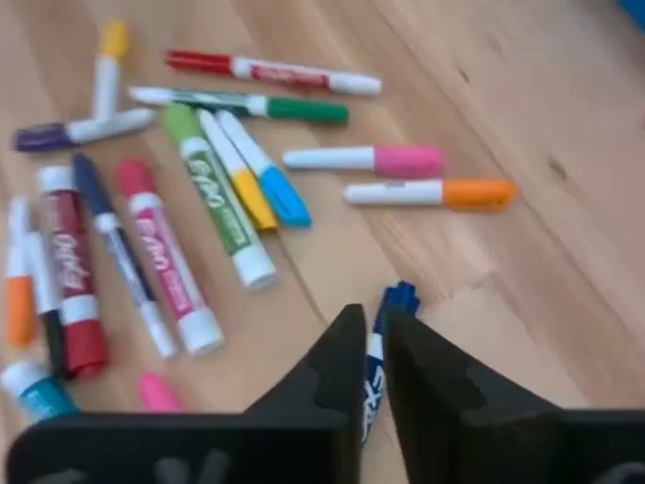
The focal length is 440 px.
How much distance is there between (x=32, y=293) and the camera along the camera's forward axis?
0.792ft

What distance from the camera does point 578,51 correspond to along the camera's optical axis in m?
0.24

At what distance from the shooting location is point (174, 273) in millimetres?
223

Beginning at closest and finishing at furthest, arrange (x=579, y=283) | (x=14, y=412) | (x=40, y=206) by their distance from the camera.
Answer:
(x=579, y=283) < (x=14, y=412) < (x=40, y=206)

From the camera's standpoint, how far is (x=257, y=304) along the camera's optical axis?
0.753 feet

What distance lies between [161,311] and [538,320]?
7.51 inches

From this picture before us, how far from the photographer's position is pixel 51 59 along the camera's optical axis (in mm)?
296

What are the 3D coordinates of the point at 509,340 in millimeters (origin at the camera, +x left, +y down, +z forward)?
(-90, 48, 207)

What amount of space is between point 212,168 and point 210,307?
0.07m

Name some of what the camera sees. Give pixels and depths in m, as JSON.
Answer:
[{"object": "blue-capped marker", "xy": [399, 293], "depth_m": 0.211}]

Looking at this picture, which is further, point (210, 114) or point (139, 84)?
point (139, 84)

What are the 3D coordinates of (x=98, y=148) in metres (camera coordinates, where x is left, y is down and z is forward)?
(0.138, -0.058, 0.271)

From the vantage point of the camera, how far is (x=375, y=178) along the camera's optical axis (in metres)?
0.24

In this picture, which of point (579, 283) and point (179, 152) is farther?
point (179, 152)

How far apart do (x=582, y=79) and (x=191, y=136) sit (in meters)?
0.22

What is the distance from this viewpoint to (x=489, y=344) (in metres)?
0.21

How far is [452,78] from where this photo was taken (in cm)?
25.1

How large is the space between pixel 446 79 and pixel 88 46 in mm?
237
